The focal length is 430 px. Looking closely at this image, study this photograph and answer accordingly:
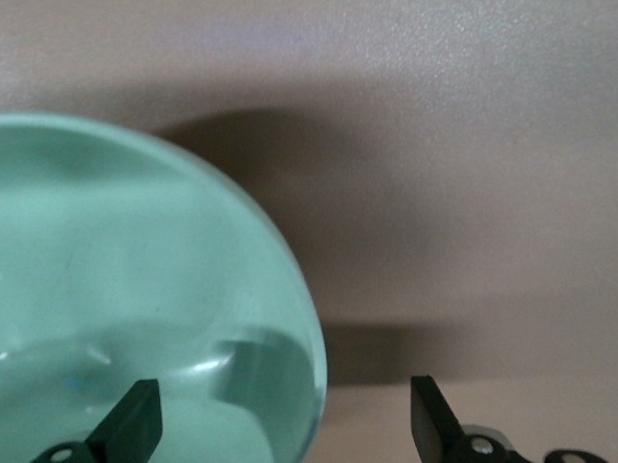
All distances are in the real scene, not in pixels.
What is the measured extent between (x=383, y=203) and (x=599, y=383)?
0.384ft

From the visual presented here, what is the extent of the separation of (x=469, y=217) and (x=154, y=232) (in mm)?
112

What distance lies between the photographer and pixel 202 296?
0.16 metres

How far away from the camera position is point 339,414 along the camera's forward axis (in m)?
0.18

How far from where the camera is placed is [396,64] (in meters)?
0.13

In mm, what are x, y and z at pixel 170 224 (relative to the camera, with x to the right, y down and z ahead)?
(-49, -3, 151)

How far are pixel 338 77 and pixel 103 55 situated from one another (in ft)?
0.25

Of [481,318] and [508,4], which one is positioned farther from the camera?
[481,318]

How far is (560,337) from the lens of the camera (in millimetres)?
162

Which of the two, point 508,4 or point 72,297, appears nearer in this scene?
point 508,4

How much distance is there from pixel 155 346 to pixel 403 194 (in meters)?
0.11

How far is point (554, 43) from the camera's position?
12.9cm

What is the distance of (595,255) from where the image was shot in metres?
0.15

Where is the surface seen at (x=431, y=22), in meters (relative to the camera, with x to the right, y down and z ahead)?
(0.038, -0.065, 0.129)

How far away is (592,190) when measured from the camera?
143 mm

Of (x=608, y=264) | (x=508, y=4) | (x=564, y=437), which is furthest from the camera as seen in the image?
(x=564, y=437)

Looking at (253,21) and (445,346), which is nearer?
(253,21)

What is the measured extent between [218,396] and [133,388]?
35 millimetres

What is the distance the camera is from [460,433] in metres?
0.11

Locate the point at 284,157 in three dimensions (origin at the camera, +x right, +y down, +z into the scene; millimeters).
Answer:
(-8, -26, 147)

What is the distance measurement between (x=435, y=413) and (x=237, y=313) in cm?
7.7

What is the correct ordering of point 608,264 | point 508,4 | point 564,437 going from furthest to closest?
point 564,437, point 608,264, point 508,4

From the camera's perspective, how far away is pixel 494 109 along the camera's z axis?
137mm
